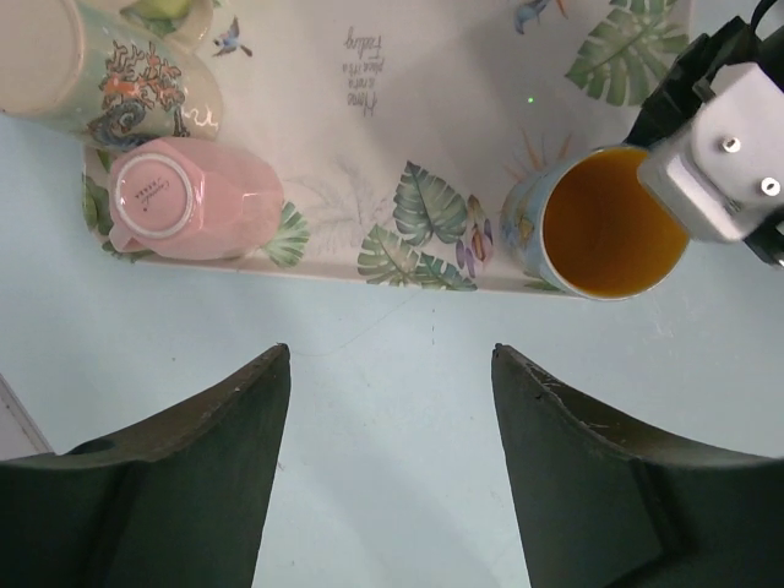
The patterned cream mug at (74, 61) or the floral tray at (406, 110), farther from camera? floral tray
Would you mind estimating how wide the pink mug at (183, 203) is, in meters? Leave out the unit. 0.074
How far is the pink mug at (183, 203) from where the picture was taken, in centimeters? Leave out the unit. 27.0
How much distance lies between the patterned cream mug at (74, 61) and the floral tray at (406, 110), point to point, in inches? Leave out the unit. 8.4
